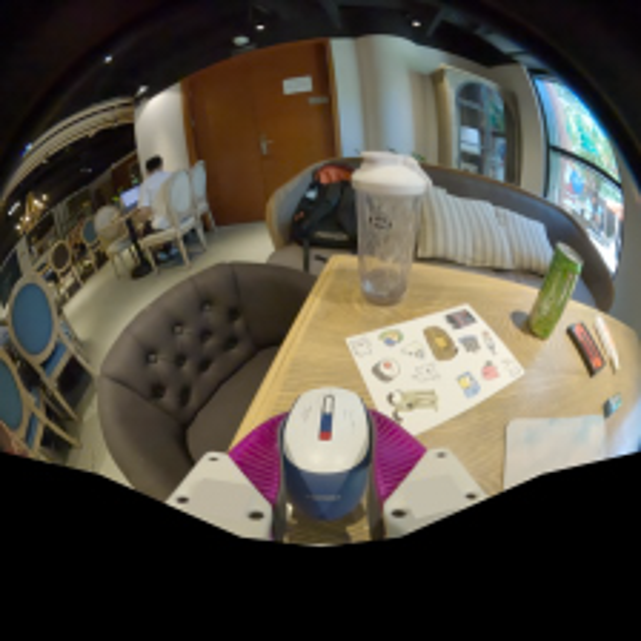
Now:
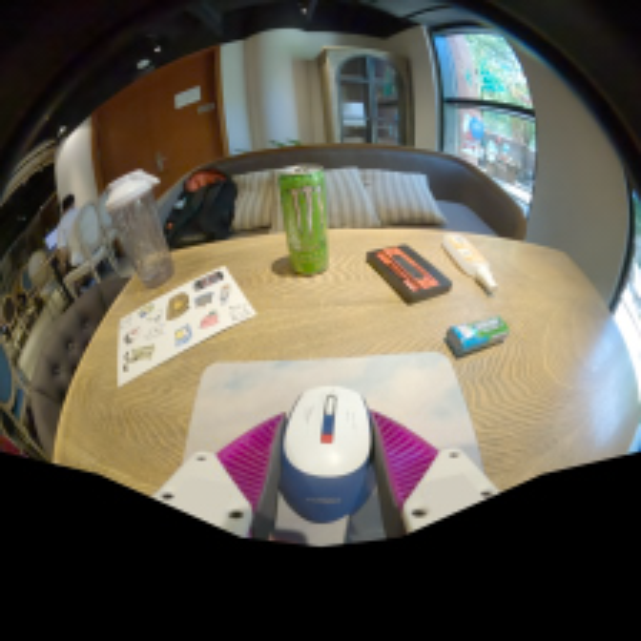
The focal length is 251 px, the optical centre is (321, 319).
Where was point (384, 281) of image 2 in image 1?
[579, 354]
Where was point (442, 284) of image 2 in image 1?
[602, 363]
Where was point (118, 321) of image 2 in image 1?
[343, 341]
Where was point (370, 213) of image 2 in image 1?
[507, 256]
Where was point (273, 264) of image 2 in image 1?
[512, 317]
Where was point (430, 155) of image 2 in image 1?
[547, 206]
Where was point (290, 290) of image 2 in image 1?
[536, 351]
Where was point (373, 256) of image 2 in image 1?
[572, 329]
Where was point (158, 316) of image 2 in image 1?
[420, 351]
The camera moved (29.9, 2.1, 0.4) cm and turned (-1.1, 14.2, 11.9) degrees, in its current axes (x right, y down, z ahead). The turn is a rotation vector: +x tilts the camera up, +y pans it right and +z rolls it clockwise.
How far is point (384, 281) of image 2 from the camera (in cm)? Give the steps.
In image 1: (579, 354)
Lens distortion: too large to triangulate
Depth by eye ≈ 34.3 cm
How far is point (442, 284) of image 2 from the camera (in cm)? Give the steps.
In image 1: (602, 363)
Lens distortion: too large to triangulate
Depth by eye ≈ 31.3 cm
